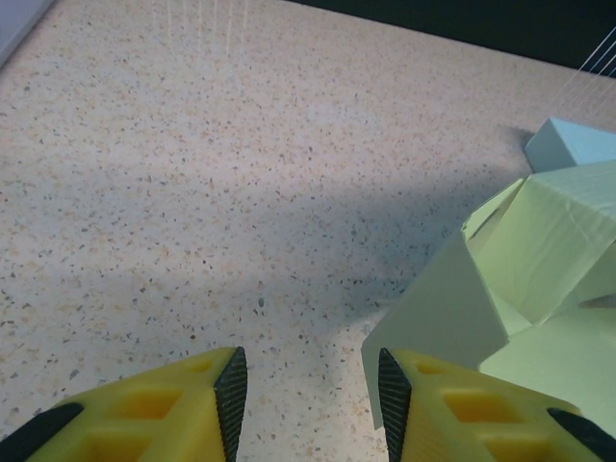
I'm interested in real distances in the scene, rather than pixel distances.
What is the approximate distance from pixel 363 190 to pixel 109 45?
0.253 meters

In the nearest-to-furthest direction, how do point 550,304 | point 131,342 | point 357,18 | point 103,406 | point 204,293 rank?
point 103,406, point 550,304, point 131,342, point 204,293, point 357,18

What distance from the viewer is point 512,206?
0.472 ft

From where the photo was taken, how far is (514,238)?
0.476 feet

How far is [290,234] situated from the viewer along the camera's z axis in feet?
0.813

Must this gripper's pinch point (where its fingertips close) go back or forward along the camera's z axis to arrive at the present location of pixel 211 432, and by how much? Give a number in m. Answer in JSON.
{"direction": "back", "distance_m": 0.028}

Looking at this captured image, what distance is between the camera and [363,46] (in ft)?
1.424

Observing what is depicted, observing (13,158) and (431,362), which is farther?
(13,158)

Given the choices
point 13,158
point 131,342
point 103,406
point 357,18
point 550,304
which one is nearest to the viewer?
point 103,406

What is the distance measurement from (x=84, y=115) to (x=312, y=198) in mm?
174

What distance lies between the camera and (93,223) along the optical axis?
8.59 inches

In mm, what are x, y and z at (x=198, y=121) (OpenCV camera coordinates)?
(-85, -85, 291)

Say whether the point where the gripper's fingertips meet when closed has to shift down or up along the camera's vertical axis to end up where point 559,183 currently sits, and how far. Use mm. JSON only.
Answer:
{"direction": "up", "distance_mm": 52}

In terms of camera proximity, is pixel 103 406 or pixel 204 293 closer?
pixel 103 406

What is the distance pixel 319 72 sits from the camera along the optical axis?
376 mm

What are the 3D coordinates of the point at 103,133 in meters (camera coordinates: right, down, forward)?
(-0.143, -0.068, 0.261)

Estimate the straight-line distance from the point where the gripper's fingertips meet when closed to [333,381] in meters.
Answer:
0.114

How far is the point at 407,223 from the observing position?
28.0cm

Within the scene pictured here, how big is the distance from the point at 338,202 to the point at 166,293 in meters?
0.134

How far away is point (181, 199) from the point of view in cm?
24.3

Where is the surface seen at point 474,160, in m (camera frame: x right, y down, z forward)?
(0.156, -0.066, 0.350)

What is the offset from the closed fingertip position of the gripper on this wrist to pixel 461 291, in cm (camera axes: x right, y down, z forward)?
(4.8, -1.5, 2.6)

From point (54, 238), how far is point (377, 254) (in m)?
0.195

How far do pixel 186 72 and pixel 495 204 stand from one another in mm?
285

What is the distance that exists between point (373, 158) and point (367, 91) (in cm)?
9.9

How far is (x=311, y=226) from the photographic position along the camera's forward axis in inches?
10.08

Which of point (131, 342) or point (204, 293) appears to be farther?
point (204, 293)
